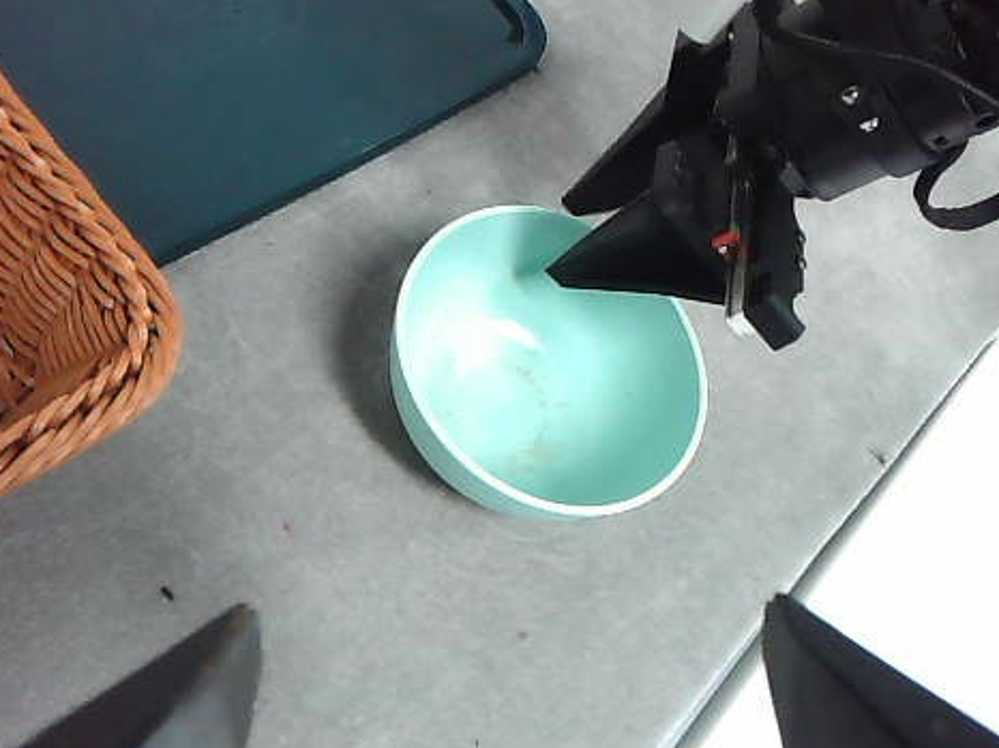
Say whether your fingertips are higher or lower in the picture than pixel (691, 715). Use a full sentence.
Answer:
In the picture, the fingertips appear higher than pixel (691, 715).
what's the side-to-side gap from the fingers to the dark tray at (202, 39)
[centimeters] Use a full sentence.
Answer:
Laterally, the dark tray at (202, 39) lies away from the gripper tips by 12.9 centimeters to the left.
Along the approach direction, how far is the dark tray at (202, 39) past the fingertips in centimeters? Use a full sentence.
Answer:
The approach depth from the fingertips to the dark tray at (202, 39) is about 31.9 centimeters.
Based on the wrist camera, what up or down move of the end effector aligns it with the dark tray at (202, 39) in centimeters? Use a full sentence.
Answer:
The TCP, moving up or down in the tool frame to center on the dark tray at (202, 39), needs to go 6.7 centimeters up.
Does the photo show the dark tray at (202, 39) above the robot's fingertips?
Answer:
Yes.
